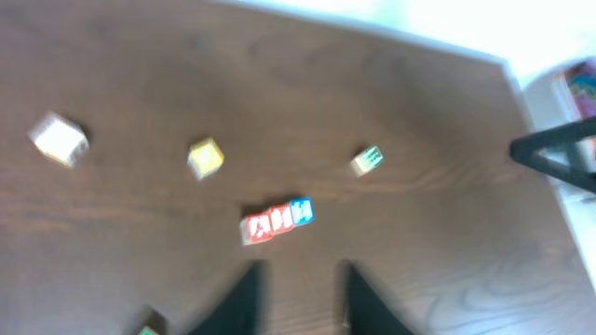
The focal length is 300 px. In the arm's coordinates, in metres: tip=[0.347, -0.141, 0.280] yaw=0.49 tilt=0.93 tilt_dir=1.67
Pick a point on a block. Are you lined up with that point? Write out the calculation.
Block: pixel (57, 135)
Going straight down, the gripper lands at: (180, 282)
Offset right in the image ≈ -0.140 m
Offset up in the image ≈ 0.133 m
Image right, in the arm's axes = (cos(yaw), sin(yaw)) = (cos(0.49), sin(0.49)) = (0.882, 0.471)
Image up, in the arm's axes = (-sin(yaw), cos(yaw)) = (-0.471, 0.882)
Move = offset right * image right + offset up * image up = -0.140 * (0.882, 0.471) + 0.133 * (-0.471, 0.882) = (-0.186, 0.051) m
Target = tip + move = (0.347, -0.141) + (-0.186, 0.051) = (0.161, -0.090) m
Length of the move = sqrt((-0.186)^2 + 0.051^2) = 0.193 m
Lined up (within 0.02 m)? 0.193 >= 0.02, so no
